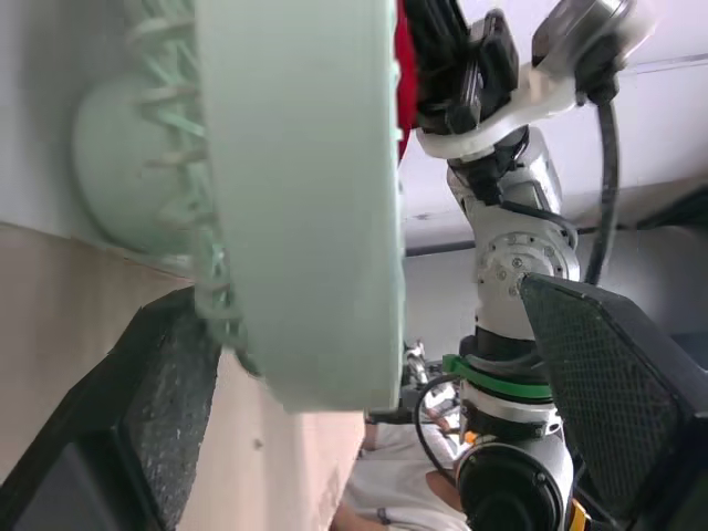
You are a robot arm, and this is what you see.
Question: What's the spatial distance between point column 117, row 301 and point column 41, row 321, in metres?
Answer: Around 0.024 m

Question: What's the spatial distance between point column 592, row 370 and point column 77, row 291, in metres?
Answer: Around 0.119 m

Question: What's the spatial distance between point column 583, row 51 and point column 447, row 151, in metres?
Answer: Around 0.071 m

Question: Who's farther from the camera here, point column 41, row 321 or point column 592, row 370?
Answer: Point column 41, row 321

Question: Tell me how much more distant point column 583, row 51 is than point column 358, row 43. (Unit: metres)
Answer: Around 0.121 m

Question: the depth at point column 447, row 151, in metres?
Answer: Around 0.222 m

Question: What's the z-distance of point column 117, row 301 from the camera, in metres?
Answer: Around 0.125 m

